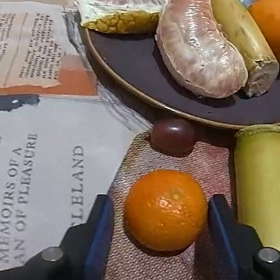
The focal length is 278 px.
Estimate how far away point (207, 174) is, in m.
0.15
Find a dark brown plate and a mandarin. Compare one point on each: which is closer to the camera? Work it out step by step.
Dark brown plate: at (144, 61), depth ≈ 18.7 cm
Mandarin: at (166, 210), depth ≈ 10.5 cm
Comparison: 10.5 < 18.7
Closer to the camera: mandarin
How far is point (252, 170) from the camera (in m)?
0.13
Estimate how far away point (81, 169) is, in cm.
13.4
